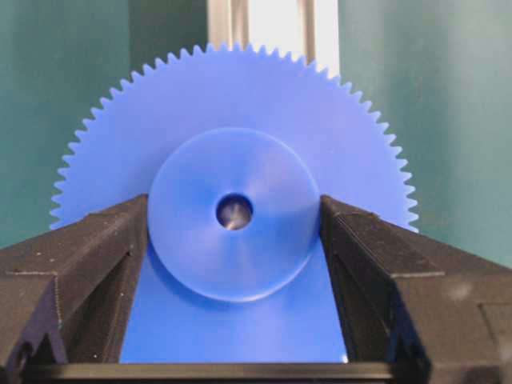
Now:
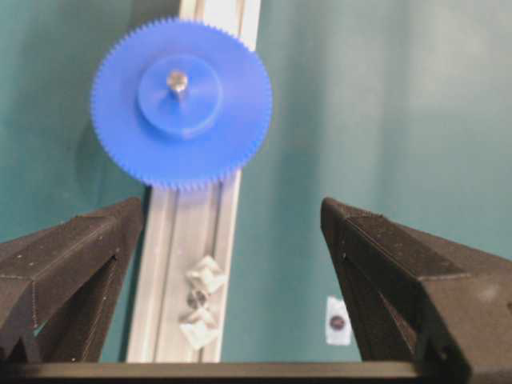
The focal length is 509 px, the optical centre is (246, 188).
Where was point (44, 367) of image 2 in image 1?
on the gripper
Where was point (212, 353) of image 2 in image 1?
out of view
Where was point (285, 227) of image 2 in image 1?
hidden
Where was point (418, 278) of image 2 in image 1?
on the gripper
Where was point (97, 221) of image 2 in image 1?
on the gripper
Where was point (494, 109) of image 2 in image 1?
out of view
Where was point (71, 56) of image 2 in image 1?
[68, 43]
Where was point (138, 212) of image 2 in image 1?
on the gripper
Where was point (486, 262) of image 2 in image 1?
on the gripper
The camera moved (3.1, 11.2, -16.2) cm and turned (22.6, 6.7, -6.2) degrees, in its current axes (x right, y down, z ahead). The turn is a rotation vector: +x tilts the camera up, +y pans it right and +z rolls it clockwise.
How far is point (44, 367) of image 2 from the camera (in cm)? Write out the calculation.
Same point in image 1: it moves with the camera, so can't triangulate
Depth ≈ 9.3 cm
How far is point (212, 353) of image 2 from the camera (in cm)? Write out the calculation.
Same point in image 1: out of view, so can't triangulate
Depth ≈ 31.9 cm
